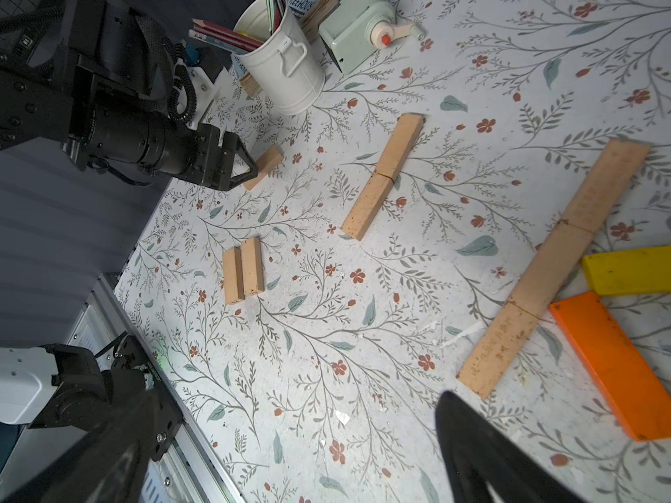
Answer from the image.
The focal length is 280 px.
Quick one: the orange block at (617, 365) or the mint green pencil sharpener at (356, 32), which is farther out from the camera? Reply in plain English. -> The mint green pencil sharpener lies farther out.
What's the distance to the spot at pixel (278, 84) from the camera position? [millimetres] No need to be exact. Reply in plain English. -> Somewhere near 377 millimeters.
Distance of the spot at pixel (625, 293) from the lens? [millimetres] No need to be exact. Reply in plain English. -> It's roughly 238 millimeters from the lens.
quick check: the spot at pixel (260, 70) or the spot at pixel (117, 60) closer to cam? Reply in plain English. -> the spot at pixel (117, 60)
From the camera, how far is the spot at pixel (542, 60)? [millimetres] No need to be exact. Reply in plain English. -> The depth is 318 millimeters.
